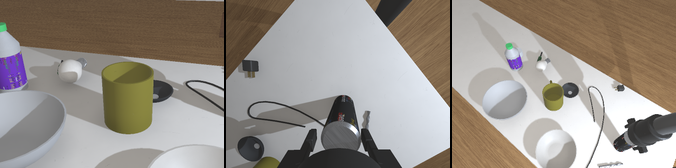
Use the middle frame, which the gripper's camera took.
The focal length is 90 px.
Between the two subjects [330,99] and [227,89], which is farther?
[227,89]

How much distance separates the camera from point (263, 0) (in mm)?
841

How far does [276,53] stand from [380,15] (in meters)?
0.403

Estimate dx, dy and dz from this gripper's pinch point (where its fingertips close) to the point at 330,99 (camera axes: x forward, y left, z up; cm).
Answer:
(11.9, 2.3, 2.8)

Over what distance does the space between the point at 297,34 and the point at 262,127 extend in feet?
0.978

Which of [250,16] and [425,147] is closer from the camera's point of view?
[425,147]

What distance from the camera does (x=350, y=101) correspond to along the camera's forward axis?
0.680ft

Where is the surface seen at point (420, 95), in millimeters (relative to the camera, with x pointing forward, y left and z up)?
(227, -203, -29)

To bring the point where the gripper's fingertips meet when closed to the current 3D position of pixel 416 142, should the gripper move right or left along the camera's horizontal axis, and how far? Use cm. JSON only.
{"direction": "right", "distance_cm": 20.9}

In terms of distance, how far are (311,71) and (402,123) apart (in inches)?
10.86

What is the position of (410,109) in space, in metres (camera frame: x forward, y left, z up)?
(0.234, -0.185, -0.066)

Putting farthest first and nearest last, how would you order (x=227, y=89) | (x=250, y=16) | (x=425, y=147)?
(x=250, y=16), (x=227, y=89), (x=425, y=147)

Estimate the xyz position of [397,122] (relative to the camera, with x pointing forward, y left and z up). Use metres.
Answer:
(0.242, -0.157, -0.102)

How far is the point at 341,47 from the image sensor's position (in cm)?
22.8

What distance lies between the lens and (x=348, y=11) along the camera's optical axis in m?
0.214

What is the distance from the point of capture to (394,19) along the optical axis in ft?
2.510

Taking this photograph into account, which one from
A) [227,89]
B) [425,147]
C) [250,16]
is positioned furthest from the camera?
[250,16]

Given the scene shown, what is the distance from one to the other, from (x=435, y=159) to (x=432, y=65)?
926mm

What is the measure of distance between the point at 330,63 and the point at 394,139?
26.9 centimetres

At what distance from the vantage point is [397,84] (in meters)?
0.228

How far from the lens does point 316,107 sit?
257mm

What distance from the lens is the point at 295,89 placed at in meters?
0.255

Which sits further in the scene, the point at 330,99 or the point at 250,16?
the point at 250,16

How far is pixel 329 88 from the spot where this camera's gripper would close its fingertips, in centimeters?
13.2

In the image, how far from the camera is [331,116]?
0.137 metres

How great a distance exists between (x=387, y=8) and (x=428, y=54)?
75.9 centimetres

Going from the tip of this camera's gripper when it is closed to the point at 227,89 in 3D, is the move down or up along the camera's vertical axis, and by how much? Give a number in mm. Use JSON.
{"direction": "up", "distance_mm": 56}
